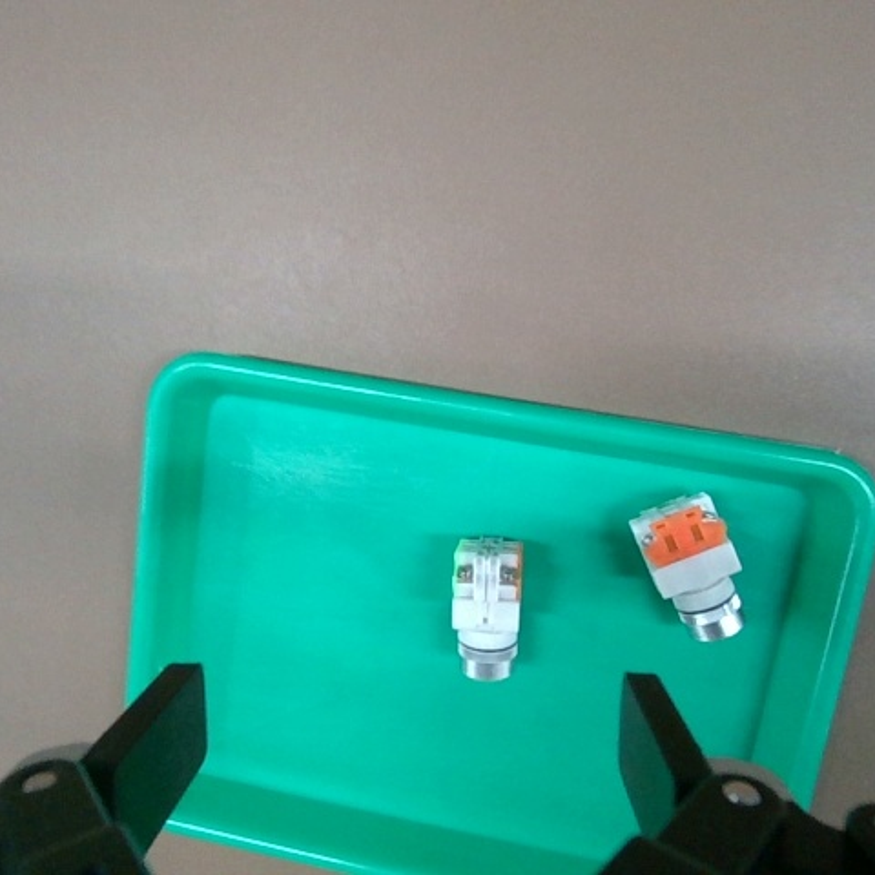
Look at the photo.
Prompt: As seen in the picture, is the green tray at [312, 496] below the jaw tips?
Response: No

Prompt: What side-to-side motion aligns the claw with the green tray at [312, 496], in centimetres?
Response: Left 6.3 cm

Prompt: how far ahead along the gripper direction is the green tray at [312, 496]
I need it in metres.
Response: 0.193 m

